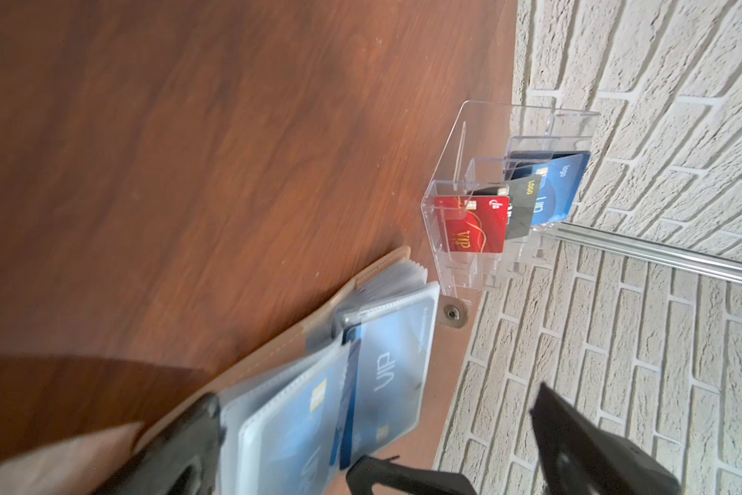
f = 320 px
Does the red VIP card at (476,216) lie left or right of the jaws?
Right
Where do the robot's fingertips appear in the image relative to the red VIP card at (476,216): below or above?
Below
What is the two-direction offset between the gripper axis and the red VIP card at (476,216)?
Right 7.7 centimeters, down 2.3 centimeters
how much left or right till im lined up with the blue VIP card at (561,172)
Right 14.0 centimeters
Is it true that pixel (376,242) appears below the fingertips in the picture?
Nope
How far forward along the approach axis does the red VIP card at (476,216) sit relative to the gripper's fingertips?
16.2 centimeters
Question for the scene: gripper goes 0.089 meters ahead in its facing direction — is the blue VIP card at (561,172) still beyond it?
Yep
